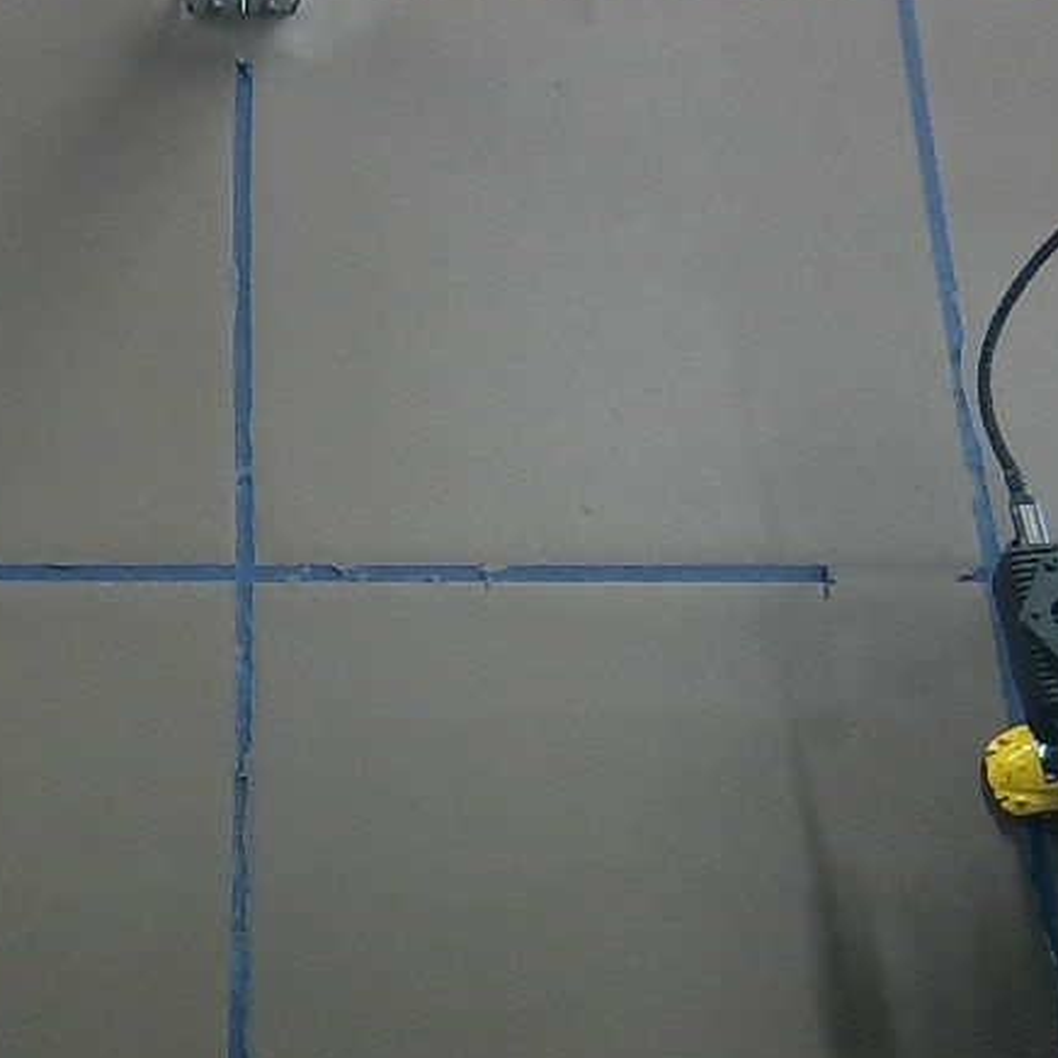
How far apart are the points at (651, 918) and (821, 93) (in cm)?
53.5
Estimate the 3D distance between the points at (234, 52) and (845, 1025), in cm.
66.0
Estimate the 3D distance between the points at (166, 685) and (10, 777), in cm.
9.3
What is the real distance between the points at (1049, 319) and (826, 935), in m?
0.40
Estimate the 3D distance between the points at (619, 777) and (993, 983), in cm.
20.4
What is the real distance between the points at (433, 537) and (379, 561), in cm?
3.2
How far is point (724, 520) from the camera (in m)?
0.91
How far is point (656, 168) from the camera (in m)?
0.99
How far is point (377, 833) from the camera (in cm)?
85.0
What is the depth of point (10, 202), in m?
0.98
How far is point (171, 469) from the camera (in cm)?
92.5
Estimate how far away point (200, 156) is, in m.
0.99
